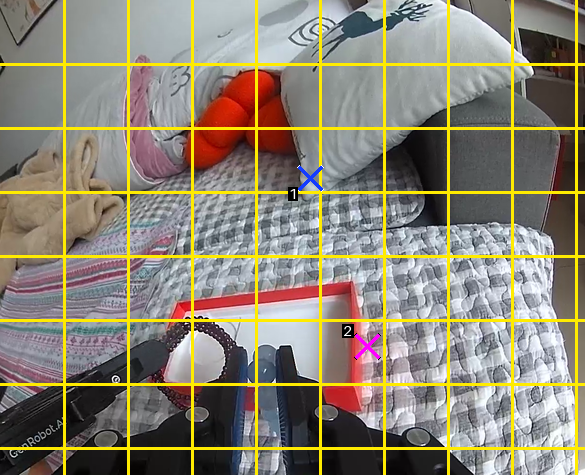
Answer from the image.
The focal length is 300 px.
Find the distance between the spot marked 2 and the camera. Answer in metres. About 0.254 meters.
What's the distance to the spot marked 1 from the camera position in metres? About 0.469 meters.
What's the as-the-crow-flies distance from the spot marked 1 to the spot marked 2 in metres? About 0.290 meters.
